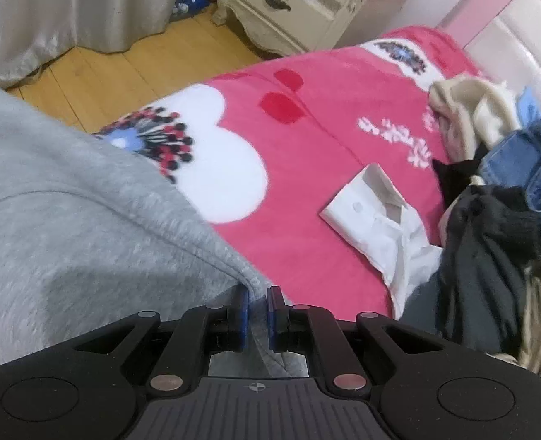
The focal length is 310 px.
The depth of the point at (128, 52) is 92 cm.
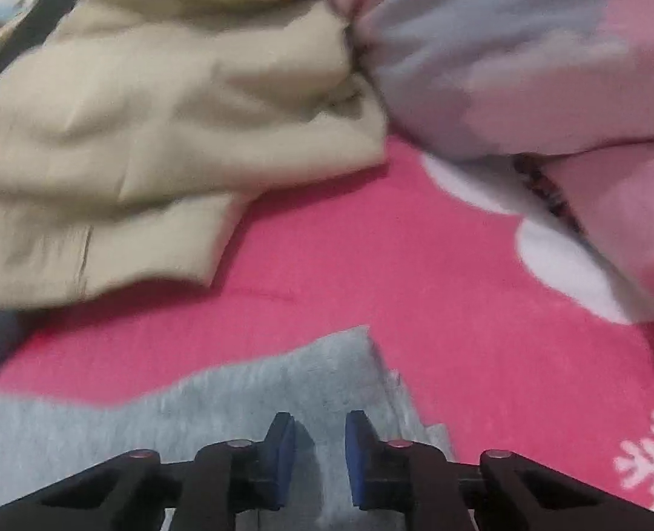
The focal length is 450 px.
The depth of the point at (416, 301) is 22 cm.
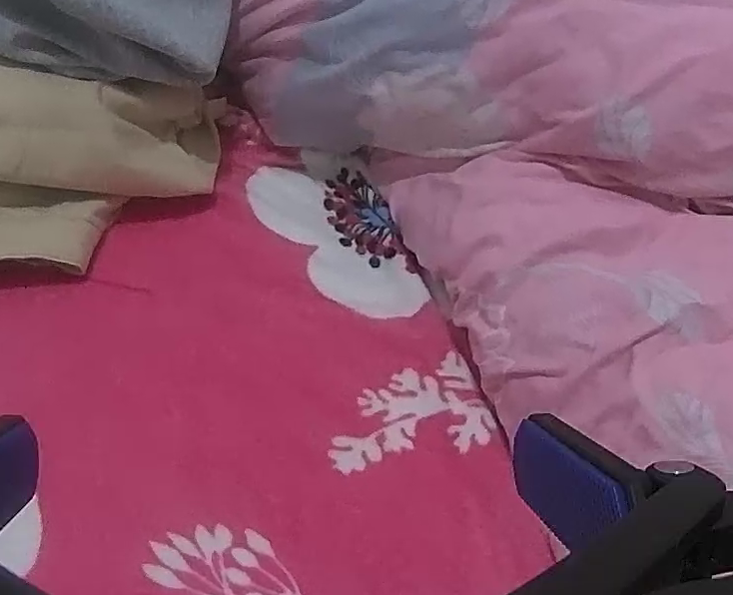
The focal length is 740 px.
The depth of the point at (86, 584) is 40 cm.
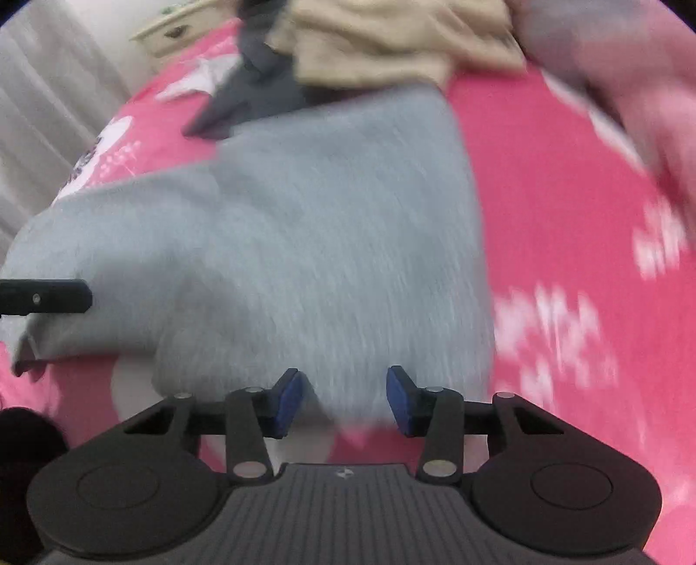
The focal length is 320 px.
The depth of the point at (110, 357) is 22 cm.
